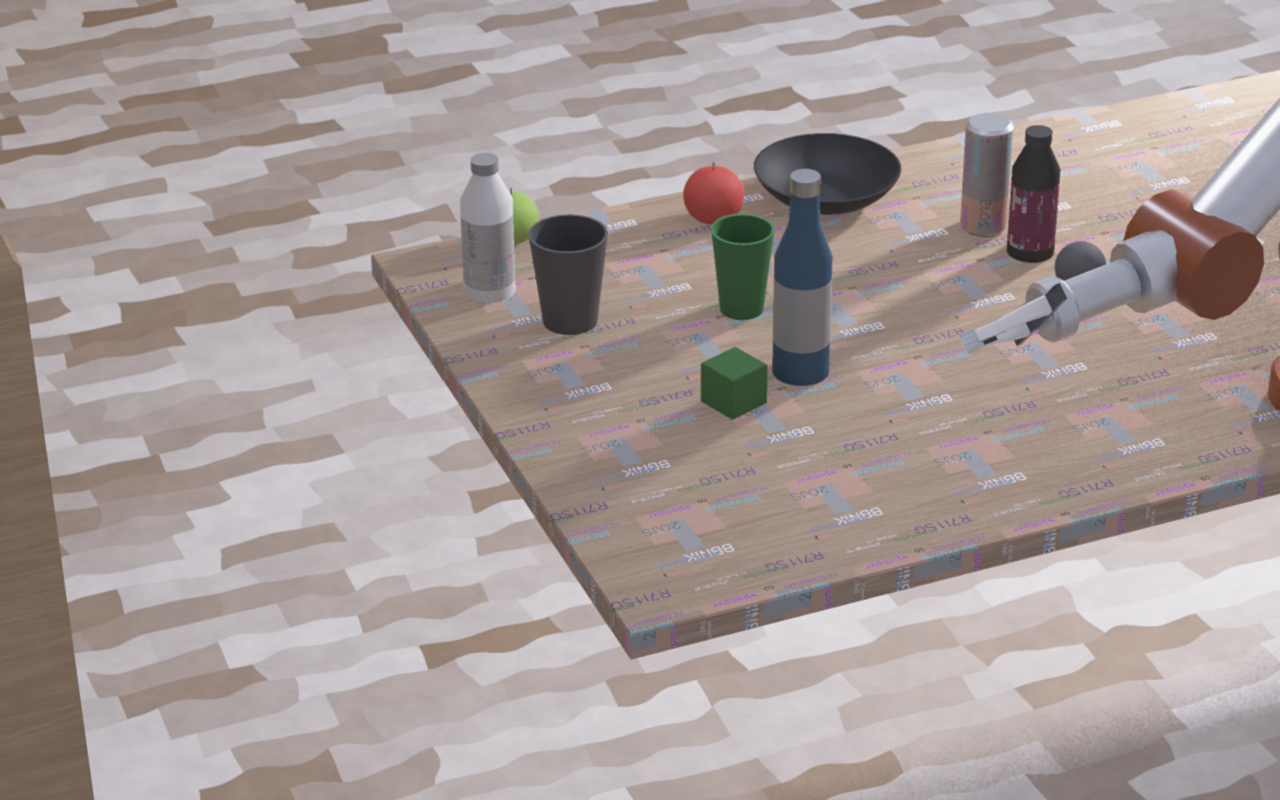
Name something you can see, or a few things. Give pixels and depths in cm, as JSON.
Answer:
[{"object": "can", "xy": [986, 174], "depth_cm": 330.6}, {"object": "block", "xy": [734, 383], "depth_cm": 301.0}]

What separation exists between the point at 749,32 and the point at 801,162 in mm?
2447

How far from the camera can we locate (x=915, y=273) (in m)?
3.285

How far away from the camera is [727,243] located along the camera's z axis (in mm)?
3145

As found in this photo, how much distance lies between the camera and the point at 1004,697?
4079mm

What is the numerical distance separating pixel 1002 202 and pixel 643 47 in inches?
101.13

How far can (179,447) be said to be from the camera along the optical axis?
4.625 m

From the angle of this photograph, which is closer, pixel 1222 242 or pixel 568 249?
pixel 1222 242

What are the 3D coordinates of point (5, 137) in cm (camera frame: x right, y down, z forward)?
(-118.0, -48.8, 552.0)

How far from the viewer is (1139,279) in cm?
276.8

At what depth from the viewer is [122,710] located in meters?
4.070

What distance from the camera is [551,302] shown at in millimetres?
3157

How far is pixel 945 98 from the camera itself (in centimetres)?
562.8

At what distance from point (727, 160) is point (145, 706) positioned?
1802mm

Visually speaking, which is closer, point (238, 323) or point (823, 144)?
point (823, 144)

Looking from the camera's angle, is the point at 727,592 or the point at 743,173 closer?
the point at 727,592

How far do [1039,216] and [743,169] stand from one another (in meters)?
2.146

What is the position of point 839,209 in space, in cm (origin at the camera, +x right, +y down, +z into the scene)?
(22.6, -21.5, 335.7)
